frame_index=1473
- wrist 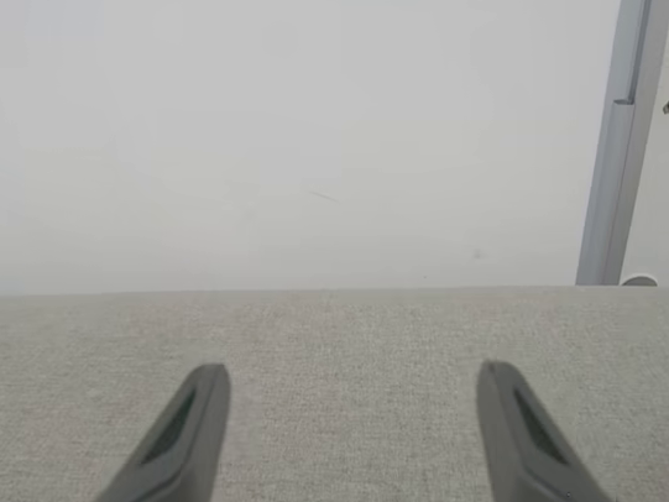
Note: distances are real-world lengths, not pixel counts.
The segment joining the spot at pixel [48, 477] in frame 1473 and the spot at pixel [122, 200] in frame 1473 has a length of 37.5 cm.
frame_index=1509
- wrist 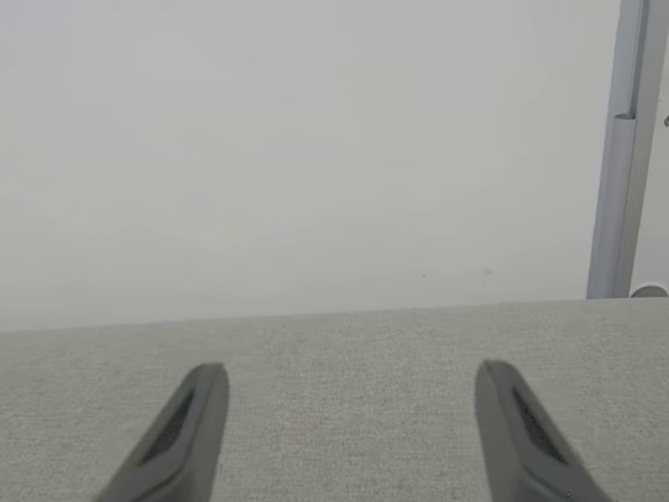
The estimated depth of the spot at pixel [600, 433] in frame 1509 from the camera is 30.7 cm.
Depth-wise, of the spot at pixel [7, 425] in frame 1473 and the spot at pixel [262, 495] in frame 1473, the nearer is the spot at pixel [262, 495] in frame 1473.
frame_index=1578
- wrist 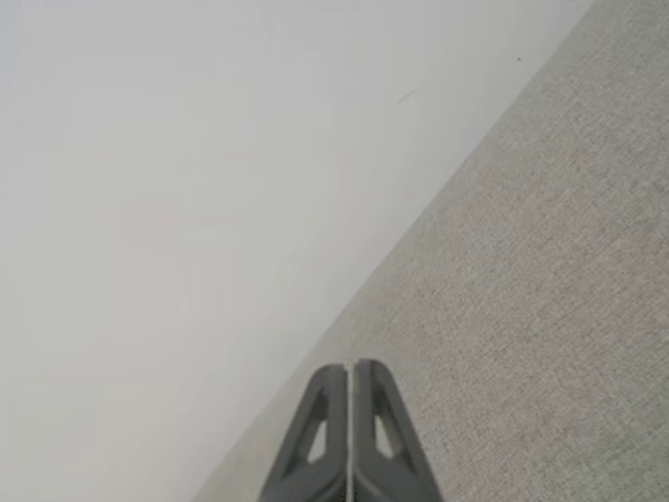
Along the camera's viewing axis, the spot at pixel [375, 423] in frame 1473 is 29.8 cm out.
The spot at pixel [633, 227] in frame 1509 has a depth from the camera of 61.2 cm.
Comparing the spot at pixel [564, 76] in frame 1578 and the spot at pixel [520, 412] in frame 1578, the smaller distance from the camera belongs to the spot at pixel [520, 412] in frame 1578.
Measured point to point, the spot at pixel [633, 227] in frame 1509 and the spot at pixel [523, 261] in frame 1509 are 11.3 cm apart.
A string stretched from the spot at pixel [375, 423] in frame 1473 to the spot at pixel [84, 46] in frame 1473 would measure 43.2 cm.
